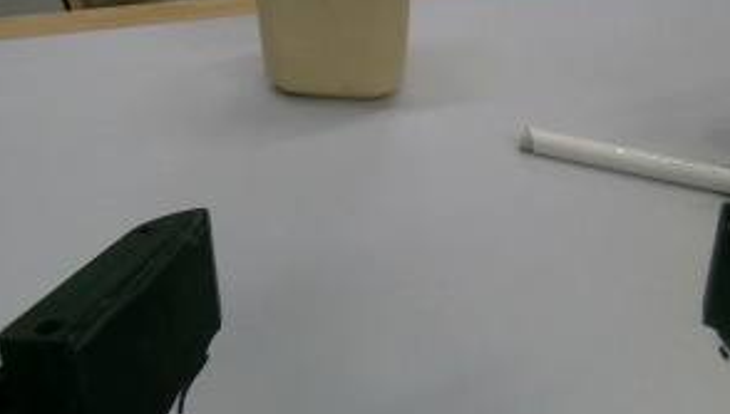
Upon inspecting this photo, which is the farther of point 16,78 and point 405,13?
point 16,78

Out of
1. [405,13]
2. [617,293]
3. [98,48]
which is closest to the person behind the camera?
[617,293]

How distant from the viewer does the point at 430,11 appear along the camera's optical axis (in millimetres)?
436

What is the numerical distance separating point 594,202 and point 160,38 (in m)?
0.307

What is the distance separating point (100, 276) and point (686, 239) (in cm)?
25.3

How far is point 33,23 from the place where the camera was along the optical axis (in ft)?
1.417

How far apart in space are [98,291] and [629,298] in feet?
0.680

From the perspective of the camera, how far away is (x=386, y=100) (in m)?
0.329

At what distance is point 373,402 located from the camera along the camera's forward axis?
0.184 metres

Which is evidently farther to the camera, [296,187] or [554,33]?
[554,33]

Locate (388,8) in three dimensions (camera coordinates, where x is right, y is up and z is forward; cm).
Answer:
(1.3, 10.5, 28.2)

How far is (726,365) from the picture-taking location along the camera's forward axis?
193 mm

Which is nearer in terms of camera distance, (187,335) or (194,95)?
(187,335)

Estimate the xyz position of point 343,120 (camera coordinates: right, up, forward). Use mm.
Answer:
(-12, 50, 312)

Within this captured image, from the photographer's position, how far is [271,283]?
0.222m

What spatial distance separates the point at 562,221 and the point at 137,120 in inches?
9.20

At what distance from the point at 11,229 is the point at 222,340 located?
0.116m

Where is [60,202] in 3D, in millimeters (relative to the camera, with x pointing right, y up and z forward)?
(-139, 2, 257)

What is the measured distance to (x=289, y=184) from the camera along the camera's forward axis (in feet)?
0.882

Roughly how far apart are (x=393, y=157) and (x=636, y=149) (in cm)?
13.1

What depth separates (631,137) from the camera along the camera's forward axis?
0.305 meters

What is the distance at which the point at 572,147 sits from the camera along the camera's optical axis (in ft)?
0.928

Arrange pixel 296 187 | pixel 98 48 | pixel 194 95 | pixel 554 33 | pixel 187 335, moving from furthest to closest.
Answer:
pixel 554 33, pixel 98 48, pixel 194 95, pixel 296 187, pixel 187 335
